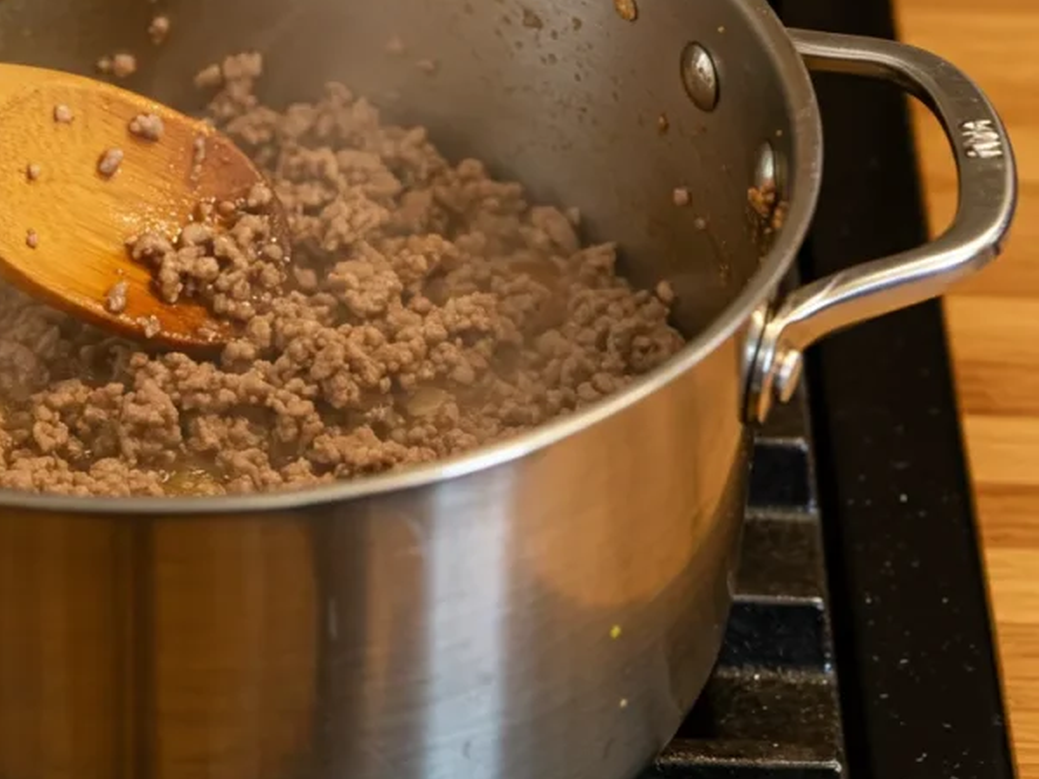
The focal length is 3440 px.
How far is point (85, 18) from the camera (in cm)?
81.8
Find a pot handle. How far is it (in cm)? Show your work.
Location: (911, 266)
Edges: (762, 418), (965, 77)
Apparent size = √((965 − 762)² + (418 − 77)²) = 397 px
Actual size ≈ 7.2 cm
Depth = focal length × actual size / apparent size = 3440 × 7.2 / 397 = 62.4 cm
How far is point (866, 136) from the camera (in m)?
0.821
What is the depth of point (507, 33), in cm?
79.0
